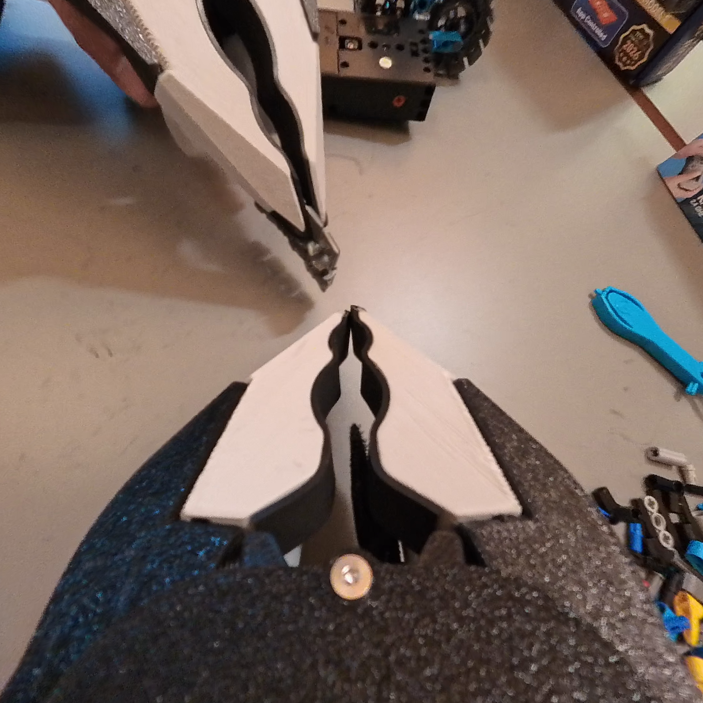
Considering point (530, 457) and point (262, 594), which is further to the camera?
point (530, 457)

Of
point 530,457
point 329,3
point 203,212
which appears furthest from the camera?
point 329,3

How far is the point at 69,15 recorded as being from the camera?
0.119 metres

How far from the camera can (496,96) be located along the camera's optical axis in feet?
0.895

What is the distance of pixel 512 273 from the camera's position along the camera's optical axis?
21.6 centimetres

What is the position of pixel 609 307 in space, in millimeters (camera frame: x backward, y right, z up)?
(-212, 155, 27)

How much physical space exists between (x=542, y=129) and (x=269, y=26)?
238mm

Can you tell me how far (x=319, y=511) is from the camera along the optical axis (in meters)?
0.074

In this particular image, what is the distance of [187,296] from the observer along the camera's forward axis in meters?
0.170

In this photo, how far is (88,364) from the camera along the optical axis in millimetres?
151

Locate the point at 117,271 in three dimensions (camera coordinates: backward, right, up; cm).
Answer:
(-16.7, -10.9, 3.7)

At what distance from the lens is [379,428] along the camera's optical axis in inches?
3.19

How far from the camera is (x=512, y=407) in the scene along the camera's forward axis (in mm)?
185

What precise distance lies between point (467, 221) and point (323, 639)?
22.7cm

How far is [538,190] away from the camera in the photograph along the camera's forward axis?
0.809ft

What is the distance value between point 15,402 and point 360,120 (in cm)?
24.0

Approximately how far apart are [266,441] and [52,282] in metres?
0.148

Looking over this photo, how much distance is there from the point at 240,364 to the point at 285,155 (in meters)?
0.089

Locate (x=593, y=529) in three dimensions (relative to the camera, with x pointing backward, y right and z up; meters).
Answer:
(-0.061, 0.042, -0.031)

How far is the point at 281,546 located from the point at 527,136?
1.031ft

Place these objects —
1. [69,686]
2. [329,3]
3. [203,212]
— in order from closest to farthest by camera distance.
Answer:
[69,686] → [203,212] → [329,3]

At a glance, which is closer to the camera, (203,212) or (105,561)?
(105,561)

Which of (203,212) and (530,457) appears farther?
(203,212)
